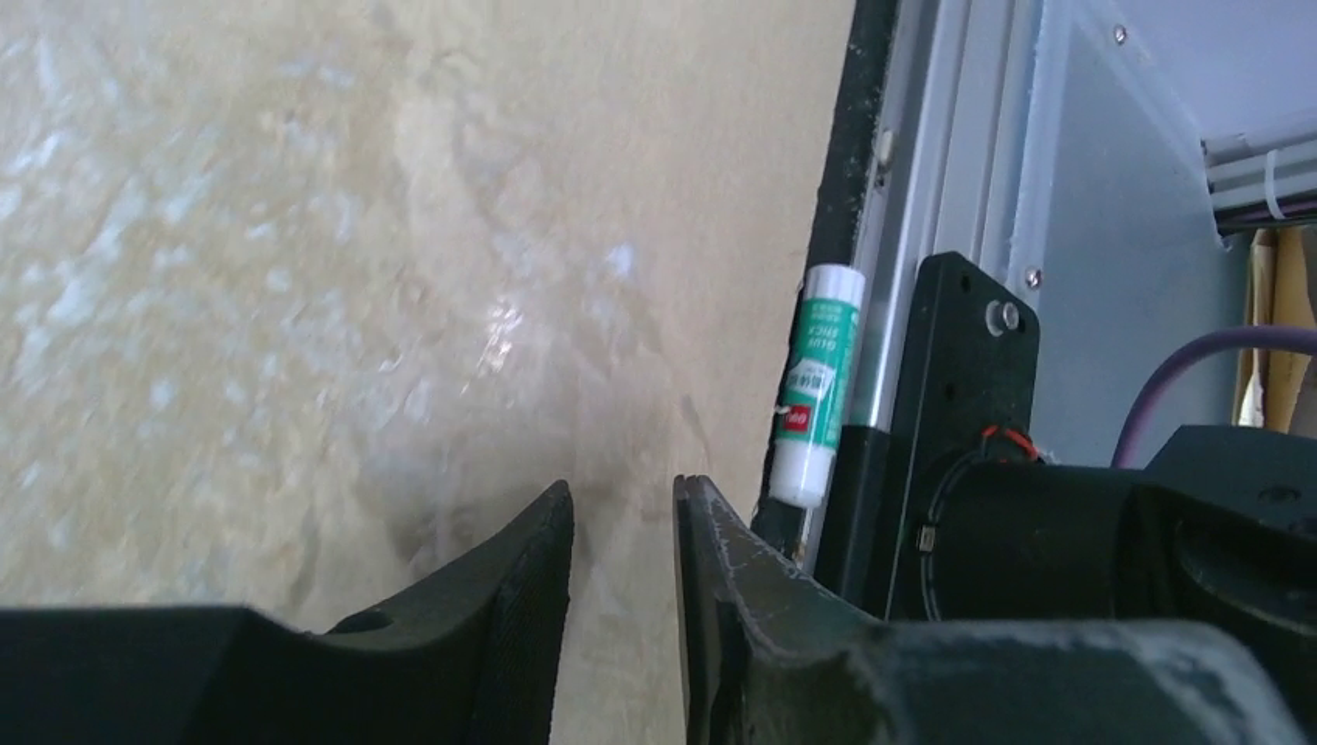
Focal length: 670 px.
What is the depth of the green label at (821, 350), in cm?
21.9
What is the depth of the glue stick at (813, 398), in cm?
21.5
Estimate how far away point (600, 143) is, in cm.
16.5
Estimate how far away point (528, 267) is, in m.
0.152
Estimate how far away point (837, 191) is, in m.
0.228
